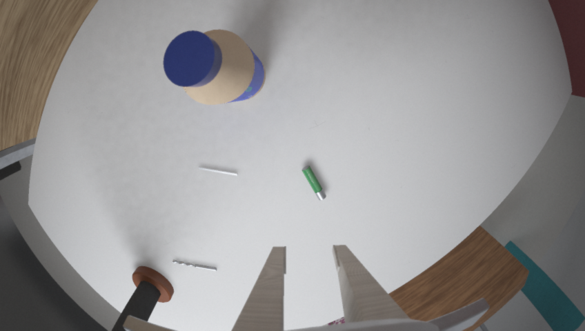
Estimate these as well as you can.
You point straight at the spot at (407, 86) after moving 13 centimetres to the right and 8 centimetres up.
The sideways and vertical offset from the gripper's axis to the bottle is 5 centimetres to the left and 9 centimetres up.
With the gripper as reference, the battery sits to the right.
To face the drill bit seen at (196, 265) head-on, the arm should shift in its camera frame down.
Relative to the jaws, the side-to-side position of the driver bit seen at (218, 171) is 9 centimetres to the left.
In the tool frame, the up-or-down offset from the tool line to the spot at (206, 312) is 34 centimetres down.
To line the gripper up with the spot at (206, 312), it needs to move 18 centimetres to the left.
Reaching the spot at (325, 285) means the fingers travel 5 centimetres to the right, 23 centimetres down and 14 centimetres forward.
